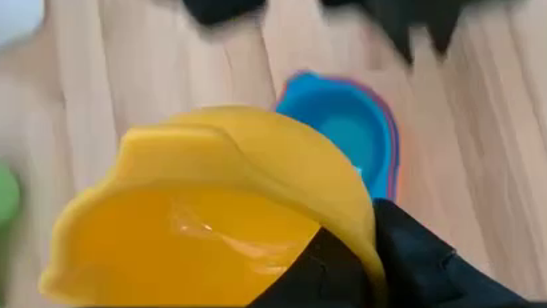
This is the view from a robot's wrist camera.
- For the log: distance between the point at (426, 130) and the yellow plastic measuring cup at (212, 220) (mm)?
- 195 millimeters.
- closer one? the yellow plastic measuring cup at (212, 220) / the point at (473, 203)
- The yellow plastic measuring cup at (212, 220).
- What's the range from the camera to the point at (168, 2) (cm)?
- 36 centimeters.
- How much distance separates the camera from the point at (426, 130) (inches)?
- 11 inches.
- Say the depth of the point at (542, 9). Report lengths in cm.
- 26 centimeters.
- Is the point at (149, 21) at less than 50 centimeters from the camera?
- Yes.
